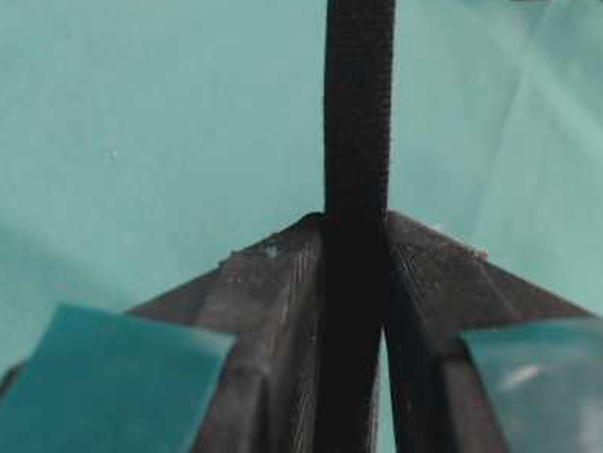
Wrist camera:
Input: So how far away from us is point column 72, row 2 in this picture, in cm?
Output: Roughly 40.2 centimeters.
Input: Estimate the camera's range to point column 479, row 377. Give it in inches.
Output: About 3.0 inches.
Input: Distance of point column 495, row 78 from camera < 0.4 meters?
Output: no
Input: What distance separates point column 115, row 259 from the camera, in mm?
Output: Point column 115, row 259 sits about 359 millimeters away.
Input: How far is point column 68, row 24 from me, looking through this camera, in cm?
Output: About 39.6 centimeters.
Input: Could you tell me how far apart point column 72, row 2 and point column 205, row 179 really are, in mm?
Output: approx 91 millimeters
